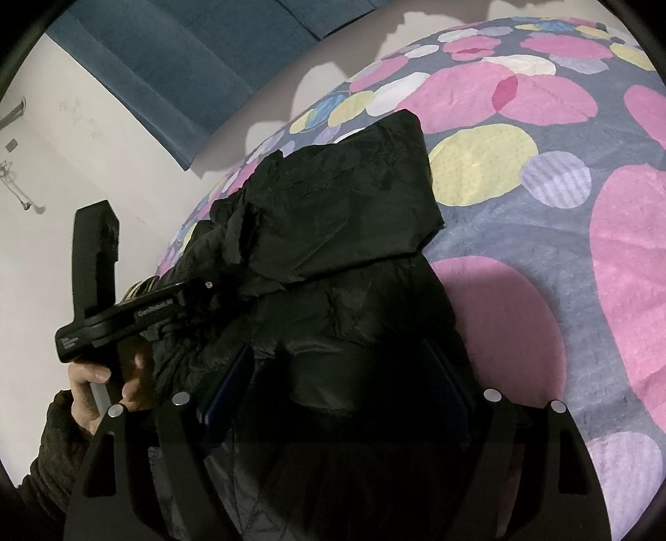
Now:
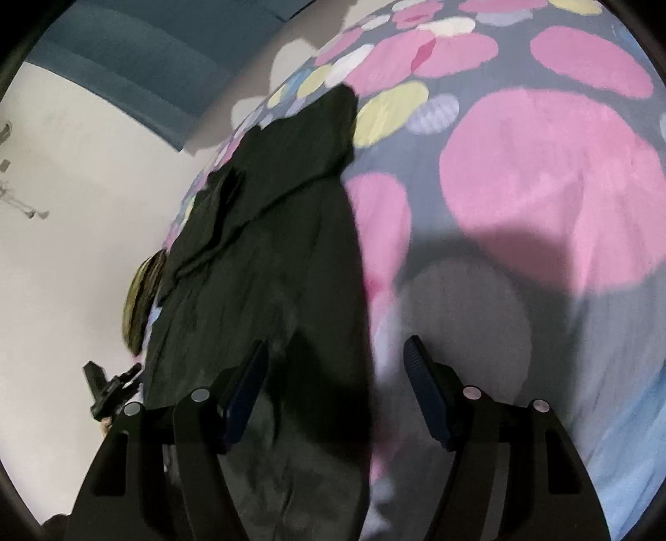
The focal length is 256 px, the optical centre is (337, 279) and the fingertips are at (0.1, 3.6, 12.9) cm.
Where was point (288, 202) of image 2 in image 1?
[336, 279]
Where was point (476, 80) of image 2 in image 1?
[600, 139]
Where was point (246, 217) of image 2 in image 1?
[265, 287]
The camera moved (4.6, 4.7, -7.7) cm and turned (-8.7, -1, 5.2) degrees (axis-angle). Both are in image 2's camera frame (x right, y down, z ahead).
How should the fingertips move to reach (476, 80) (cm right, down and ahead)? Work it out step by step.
In image 1: (600, 139)
Lens distortion: too large to triangulate
Depth by eye ~ 13.7 cm
Right of the camera ~ 11.4 cm
Down from the camera ~ -16.3 cm
Offset = (right, down, depth) - fingertips = (11.4, -16.3, 13.7) - (0.1, 3.6, 12.9) = (11.3, -19.9, 0.8) cm
Between the fingers? no
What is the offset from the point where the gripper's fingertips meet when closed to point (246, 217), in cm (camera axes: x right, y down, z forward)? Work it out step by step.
In image 1: (265, 287)
Lens distortion: too large to triangulate
Depth by eye ~ 26.1 cm
Right of the camera ~ -9.9 cm
Down from the camera ~ -6.7 cm
Offset = (right, down, depth) - fingertips = (-9.9, -6.7, 26.1) - (0.1, 3.6, 12.9) = (-10.0, -10.3, 13.2) cm
Between the fingers? no
